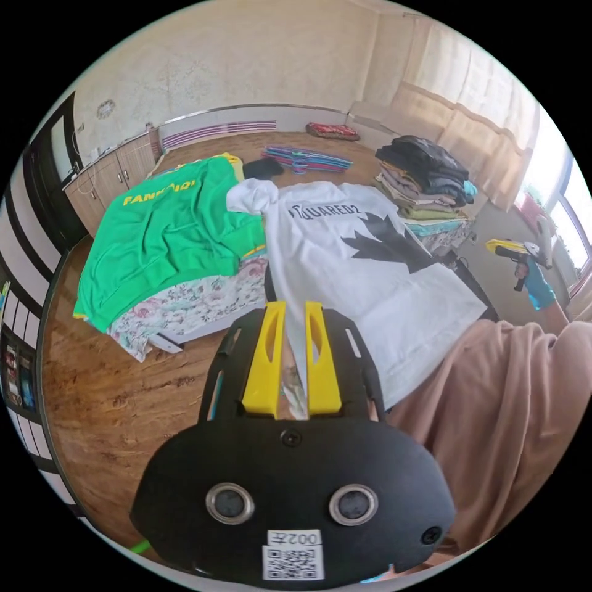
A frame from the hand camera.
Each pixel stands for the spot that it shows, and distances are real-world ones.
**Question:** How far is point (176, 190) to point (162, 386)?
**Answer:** It's about 113.6 centimeters.

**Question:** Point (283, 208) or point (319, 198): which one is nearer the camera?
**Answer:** Point (283, 208) is closer.

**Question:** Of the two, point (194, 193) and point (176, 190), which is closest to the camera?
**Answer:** Point (194, 193) is closest.

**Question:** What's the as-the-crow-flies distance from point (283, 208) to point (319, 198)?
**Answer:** Looks like 18.0 centimeters.

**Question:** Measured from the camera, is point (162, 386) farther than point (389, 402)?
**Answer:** Yes.

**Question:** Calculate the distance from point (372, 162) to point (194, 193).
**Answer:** 163.3 centimeters or so.

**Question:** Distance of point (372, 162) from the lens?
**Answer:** Point (372, 162) sits about 127.5 centimeters away.

